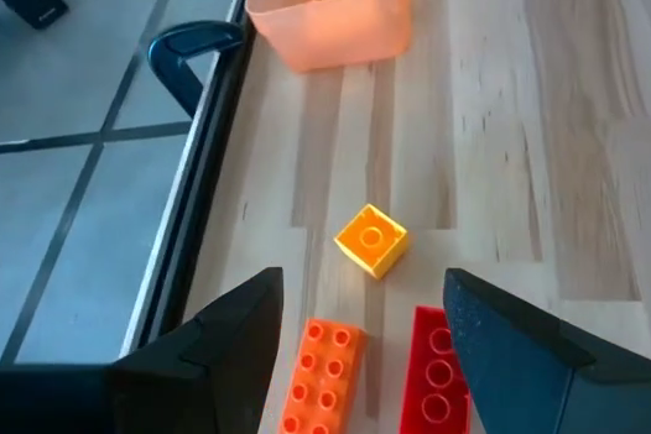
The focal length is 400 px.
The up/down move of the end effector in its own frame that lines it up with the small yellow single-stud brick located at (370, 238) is 1.5 in down.
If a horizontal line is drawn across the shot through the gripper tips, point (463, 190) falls above it.
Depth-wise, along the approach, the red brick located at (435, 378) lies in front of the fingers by 2.5 in.
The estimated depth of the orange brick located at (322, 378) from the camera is 8.4 in.
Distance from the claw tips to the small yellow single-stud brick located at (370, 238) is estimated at 5.2 in.
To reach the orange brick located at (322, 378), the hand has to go left.
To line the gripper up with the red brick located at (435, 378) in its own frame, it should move 1.6 in right and 3.4 in down.
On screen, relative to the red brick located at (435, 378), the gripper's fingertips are higher.
